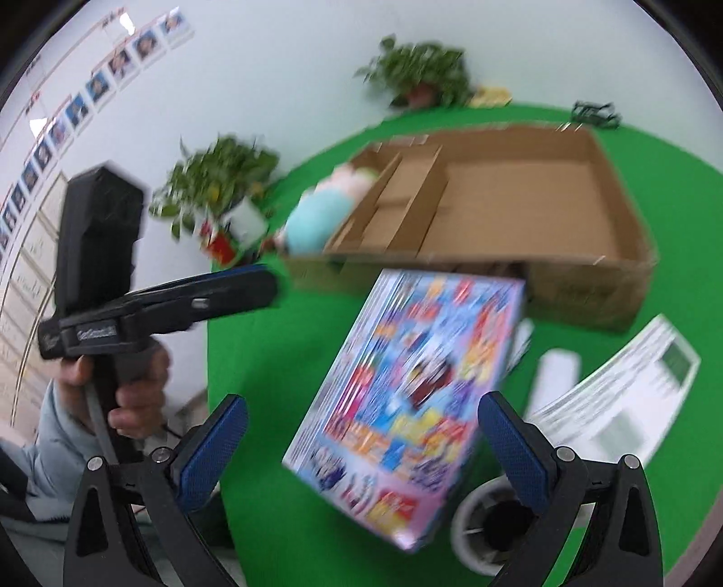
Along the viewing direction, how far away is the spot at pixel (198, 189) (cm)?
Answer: 76.9
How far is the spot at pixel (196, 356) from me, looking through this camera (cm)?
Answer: 136.6
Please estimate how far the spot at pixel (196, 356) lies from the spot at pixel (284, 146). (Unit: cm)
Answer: 118.0
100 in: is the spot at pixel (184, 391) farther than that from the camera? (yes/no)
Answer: No.
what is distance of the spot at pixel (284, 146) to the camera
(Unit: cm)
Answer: 103.1
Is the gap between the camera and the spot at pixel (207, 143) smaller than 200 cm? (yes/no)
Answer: Yes.
